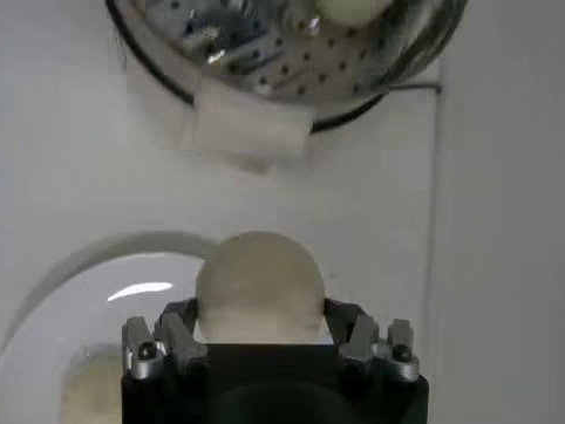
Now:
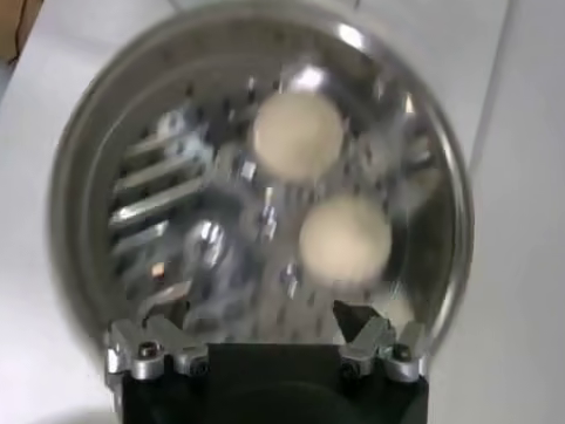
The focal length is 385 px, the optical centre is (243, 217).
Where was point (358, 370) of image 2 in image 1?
on the gripper
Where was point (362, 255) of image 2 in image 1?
out of view
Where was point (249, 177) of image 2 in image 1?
out of view
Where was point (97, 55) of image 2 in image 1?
out of view
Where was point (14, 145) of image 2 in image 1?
out of view
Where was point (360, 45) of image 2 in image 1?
out of view
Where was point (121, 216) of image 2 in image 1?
out of view
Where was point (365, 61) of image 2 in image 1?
out of view
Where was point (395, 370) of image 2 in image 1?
on the gripper
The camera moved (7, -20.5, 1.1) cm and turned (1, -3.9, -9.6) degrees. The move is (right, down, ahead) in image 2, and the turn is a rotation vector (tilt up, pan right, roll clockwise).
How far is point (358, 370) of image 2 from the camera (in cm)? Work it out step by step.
In image 1: it moves with the camera, so can't triangulate
Estimated depth ≈ 14.8 cm
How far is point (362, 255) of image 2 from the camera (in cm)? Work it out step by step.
In image 1: out of view, so can't triangulate
Estimated depth ≈ 29.3 cm
